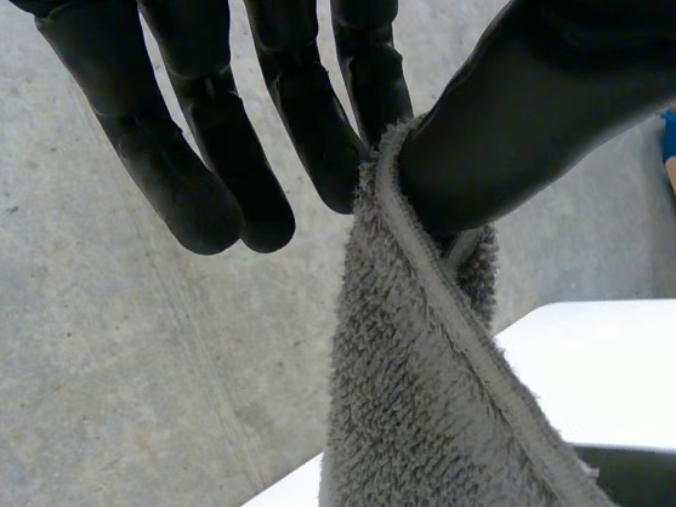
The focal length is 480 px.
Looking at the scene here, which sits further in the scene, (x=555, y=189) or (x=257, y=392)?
(x=555, y=189)

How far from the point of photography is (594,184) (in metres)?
1.09

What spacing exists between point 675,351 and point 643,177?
764 mm

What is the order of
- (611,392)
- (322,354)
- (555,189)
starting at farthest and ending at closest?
(555,189) > (322,354) > (611,392)

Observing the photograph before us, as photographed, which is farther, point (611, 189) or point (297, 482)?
point (611, 189)

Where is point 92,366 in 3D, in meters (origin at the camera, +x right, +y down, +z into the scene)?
(-0.316, 0.147, 0.617)

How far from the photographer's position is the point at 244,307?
710 millimetres

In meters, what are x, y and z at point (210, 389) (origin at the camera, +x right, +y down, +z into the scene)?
(-0.180, 0.194, 0.677)

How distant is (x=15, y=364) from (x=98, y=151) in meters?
0.29

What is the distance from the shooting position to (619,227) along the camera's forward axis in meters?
1.12

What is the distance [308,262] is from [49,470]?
17.14 inches

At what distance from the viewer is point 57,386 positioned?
59.8 centimetres

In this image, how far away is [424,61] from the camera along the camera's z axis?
91.5 cm

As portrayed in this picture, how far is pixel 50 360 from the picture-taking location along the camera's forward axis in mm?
597

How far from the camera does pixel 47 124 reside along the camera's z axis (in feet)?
2.04

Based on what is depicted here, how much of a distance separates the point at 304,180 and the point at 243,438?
40.5 centimetres

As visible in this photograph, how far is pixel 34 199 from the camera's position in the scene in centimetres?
60.8
